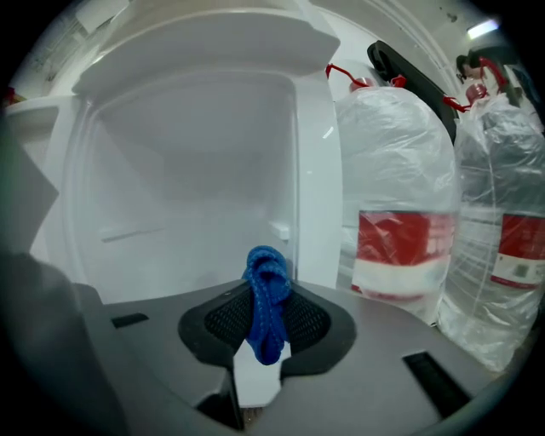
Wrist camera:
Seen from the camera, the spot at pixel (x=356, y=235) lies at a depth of 5.2 in.
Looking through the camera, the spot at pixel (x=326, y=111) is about 3.5 in away.
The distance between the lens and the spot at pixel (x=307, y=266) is 4.0 in.
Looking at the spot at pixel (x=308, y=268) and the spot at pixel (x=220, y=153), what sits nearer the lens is the spot at pixel (x=308, y=268).
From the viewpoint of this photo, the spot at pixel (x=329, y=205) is 3.8 in away.
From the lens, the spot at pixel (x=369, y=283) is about 4.6 in away.
